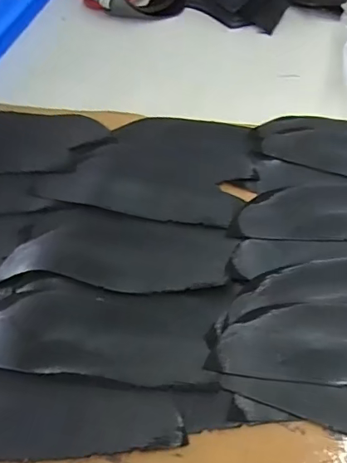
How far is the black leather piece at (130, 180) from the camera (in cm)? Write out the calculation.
Opposite edges: (36, 182), (242, 205)
Real span ≈ 15.9 cm
Span in pixels = sqrt((242 - 36)^2 + (205 - 182)^2) = 207 px
Focal length ≈ 460 px
Depth = focal length * real span / span in pixels = 460 * 15.9 / 207 = 35.3 cm
